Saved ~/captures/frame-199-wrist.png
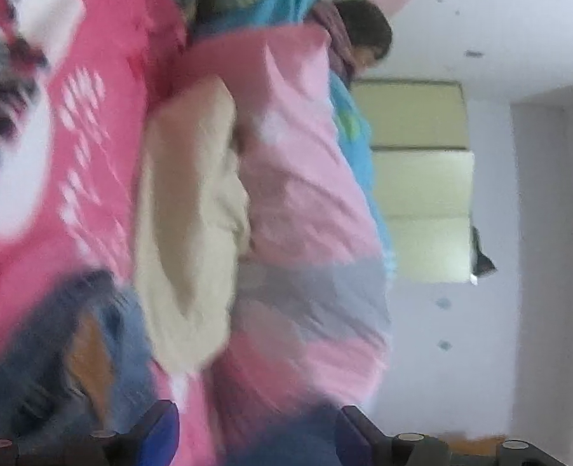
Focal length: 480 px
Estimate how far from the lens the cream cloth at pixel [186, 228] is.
425mm
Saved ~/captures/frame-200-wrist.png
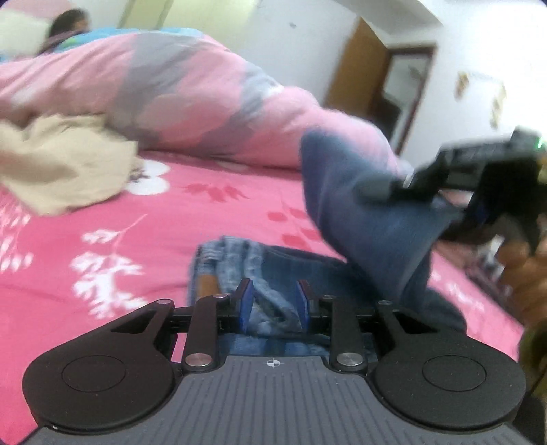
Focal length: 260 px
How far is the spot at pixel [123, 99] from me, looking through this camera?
421mm
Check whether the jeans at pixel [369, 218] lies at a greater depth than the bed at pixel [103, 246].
No
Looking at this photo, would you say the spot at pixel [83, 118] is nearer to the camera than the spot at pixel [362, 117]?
Yes
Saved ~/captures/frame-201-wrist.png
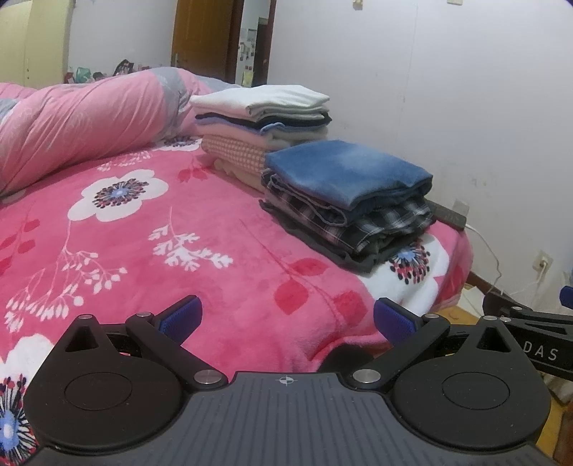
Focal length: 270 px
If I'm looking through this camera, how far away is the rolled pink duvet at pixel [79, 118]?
527mm
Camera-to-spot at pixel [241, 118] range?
509mm
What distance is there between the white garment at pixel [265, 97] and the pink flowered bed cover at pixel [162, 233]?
336mm
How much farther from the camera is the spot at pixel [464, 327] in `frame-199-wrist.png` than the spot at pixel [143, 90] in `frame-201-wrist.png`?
2115mm
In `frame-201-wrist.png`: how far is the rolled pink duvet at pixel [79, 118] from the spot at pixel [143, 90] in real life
236mm
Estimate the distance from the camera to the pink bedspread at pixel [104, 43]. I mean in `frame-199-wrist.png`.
307mm
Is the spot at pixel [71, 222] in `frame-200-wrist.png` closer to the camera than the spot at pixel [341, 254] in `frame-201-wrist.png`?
Yes
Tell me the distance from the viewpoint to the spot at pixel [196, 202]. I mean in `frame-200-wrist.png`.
435mm
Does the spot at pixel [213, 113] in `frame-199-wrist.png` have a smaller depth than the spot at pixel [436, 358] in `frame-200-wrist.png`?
No
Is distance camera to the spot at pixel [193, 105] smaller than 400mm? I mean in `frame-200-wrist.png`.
No
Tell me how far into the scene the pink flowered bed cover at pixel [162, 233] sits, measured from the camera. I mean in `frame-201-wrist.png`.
410mm
